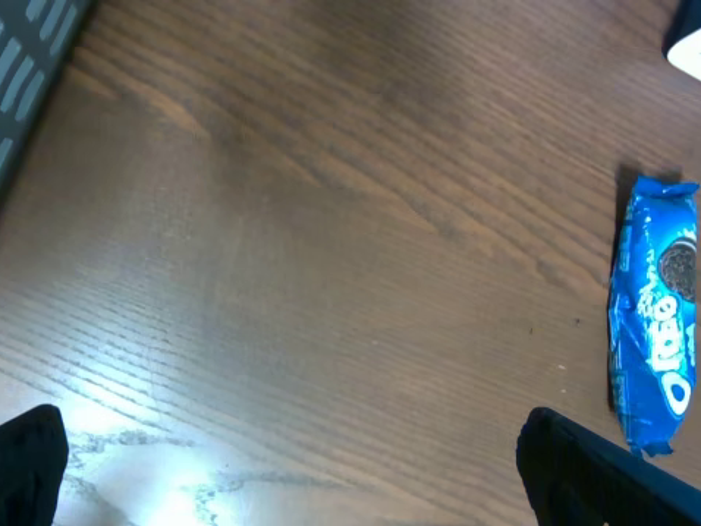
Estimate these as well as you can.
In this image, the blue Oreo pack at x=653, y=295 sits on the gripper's right.
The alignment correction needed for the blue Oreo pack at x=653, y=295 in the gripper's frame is 255 millimeters to the right and 92 millimeters down.
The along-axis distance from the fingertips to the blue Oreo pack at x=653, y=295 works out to 217 millimeters.
